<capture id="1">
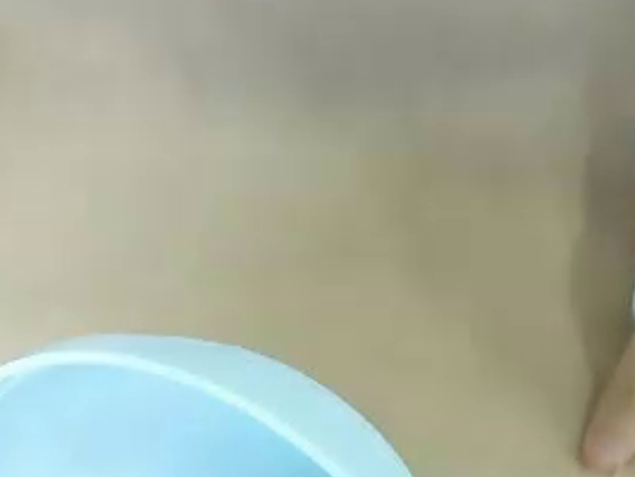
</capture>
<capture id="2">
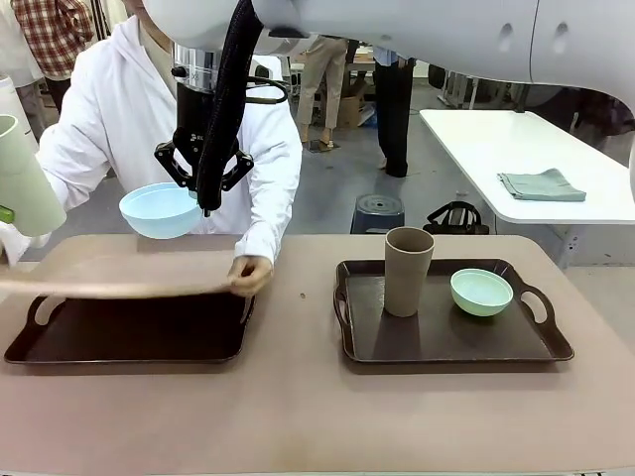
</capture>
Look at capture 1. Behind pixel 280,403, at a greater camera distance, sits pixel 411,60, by 240 millimetres.
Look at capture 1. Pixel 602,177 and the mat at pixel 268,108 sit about 150 millimetres from each other.
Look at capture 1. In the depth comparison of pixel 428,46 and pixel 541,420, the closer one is pixel 541,420.
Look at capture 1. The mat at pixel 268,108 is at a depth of 392 millimetres.
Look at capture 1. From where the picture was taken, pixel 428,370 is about 337 millimetres away.
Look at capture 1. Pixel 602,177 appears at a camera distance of 347 millimetres.
